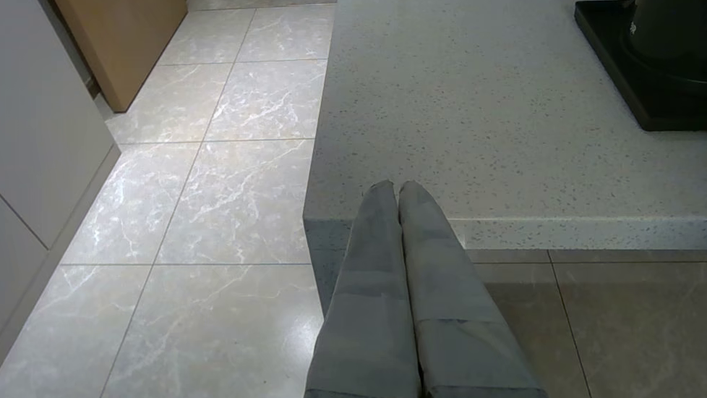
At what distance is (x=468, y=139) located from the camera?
1.497 ft

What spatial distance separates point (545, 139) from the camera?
1.477 ft

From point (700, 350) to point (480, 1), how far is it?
111.4cm

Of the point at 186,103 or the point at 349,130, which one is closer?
the point at 349,130

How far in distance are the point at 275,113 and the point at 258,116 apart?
77 mm

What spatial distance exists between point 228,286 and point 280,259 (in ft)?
0.576

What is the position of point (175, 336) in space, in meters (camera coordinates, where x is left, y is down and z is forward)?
(0.496, 0.384, 1.302)

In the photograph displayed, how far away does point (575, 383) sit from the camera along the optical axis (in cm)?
116.5

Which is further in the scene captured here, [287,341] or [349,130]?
[287,341]

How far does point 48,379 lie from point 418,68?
1.288m

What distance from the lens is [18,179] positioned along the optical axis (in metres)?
1.362

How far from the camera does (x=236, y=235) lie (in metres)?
1.567

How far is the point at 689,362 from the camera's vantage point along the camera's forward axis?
3.866ft

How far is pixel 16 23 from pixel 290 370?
1256 mm

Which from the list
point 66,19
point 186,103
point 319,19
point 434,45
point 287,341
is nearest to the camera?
point 434,45

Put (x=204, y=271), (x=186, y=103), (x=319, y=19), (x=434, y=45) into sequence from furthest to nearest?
1. (x=319, y=19)
2. (x=186, y=103)
3. (x=204, y=271)
4. (x=434, y=45)

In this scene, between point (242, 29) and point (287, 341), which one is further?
point (242, 29)

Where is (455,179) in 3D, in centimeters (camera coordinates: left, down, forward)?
(-8.9, -1.7, 41.9)

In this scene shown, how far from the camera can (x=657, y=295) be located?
4.307ft

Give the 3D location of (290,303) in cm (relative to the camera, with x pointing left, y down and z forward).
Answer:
(18.2, 30.2, 135.7)

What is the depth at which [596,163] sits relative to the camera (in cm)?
42.4

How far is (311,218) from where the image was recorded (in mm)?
393

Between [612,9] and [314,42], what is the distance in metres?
2.100
